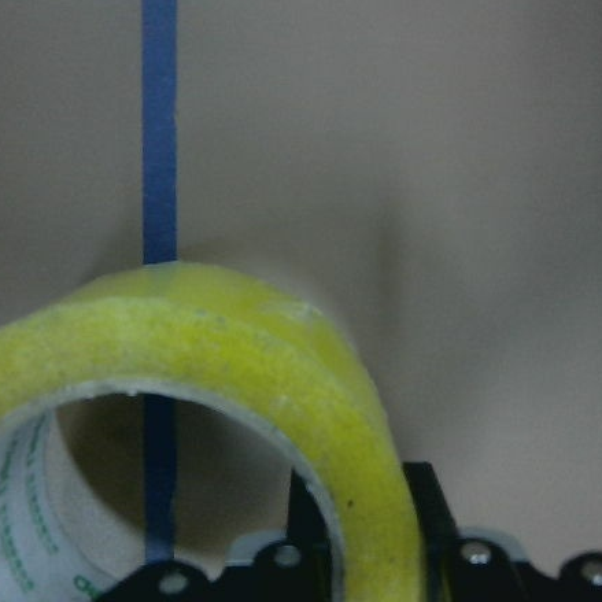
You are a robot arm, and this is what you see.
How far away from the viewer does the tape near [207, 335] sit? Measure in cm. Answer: 12.0 cm
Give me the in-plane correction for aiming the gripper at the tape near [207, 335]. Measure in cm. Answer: 3.2 cm to the left / 5.0 cm up
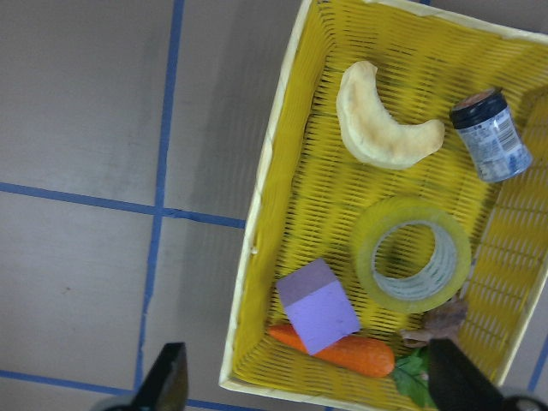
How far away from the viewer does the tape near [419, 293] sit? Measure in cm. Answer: 40.1 cm
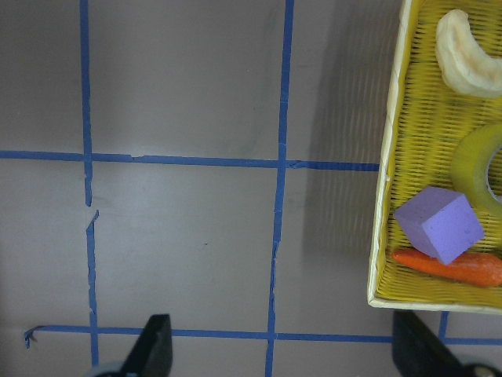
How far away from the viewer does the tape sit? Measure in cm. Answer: 41.6 cm
